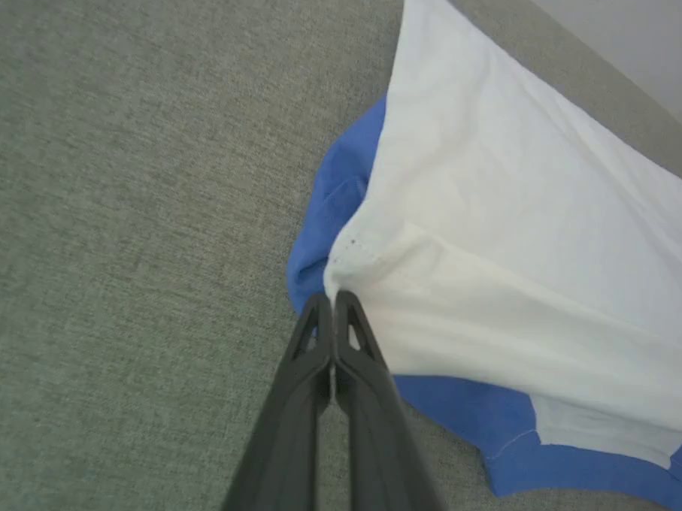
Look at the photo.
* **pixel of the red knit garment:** red knit garment not found
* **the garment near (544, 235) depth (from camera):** 0.18m
